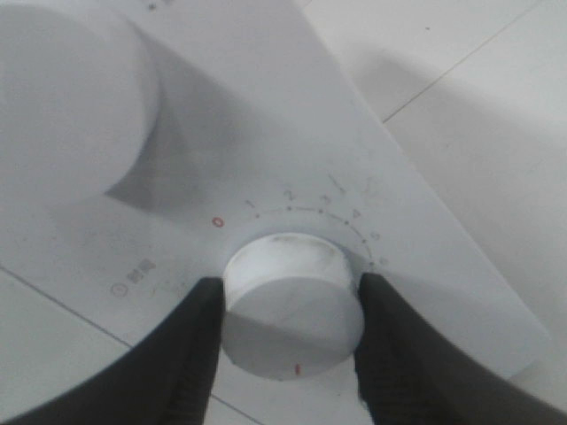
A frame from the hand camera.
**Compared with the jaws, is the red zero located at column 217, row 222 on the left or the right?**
left

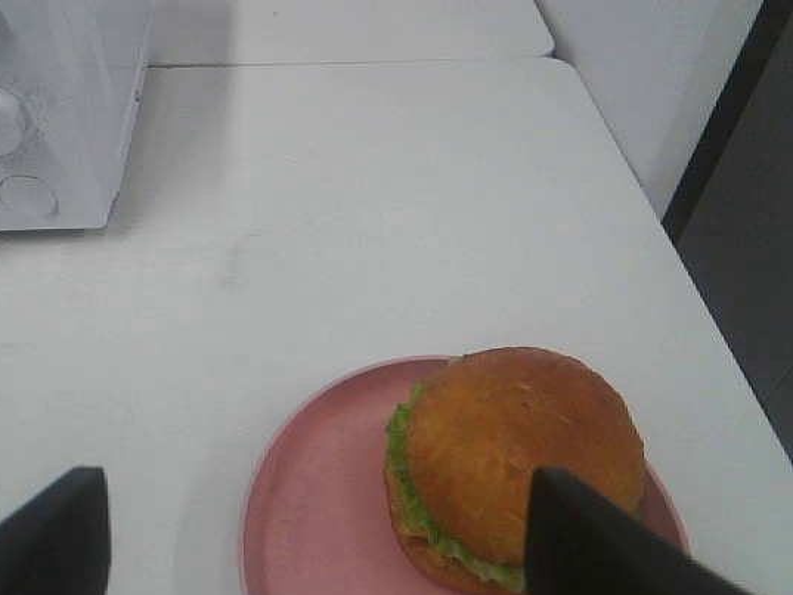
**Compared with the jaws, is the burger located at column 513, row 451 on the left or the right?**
right

